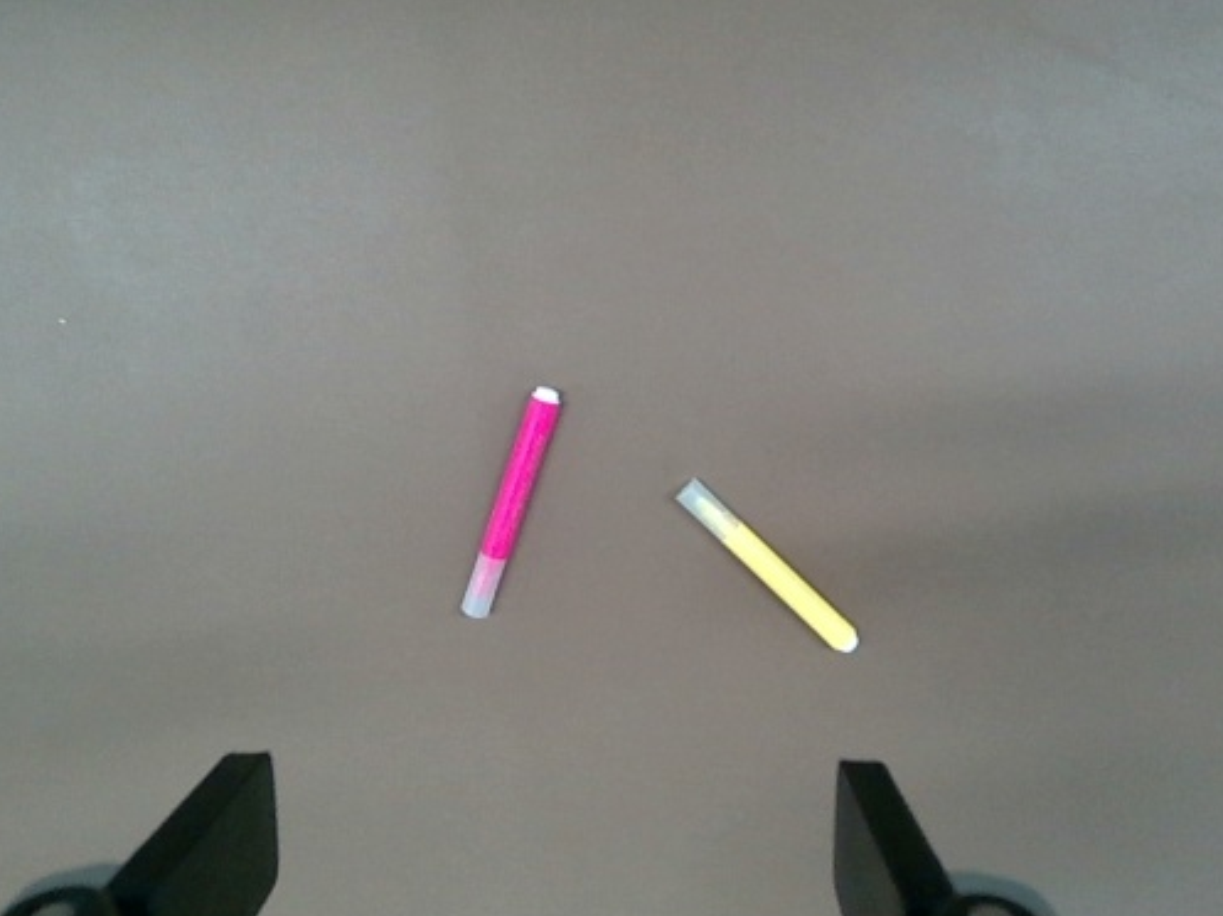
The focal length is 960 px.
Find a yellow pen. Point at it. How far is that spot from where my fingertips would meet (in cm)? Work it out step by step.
Where the fingertips would meet: at (565, 781), depth ≈ 16.4 cm
Yellow pen: at (697, 498), depth ≈ 52.6 cm
Ahead = object depth − fingertip depth = 52.6 − 16.4 = 36.2 cm
Right of the fingertips ≈ 4.9 cm
Down from the fingertips ≈ -2.5 cm
Total distance = √(ahead² + right² + down²) = √(36.2² + 4.9² + (-2.5)²) = 36.6 cm
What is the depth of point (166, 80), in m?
0.491
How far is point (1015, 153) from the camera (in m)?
0.504
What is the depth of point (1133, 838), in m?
0.567
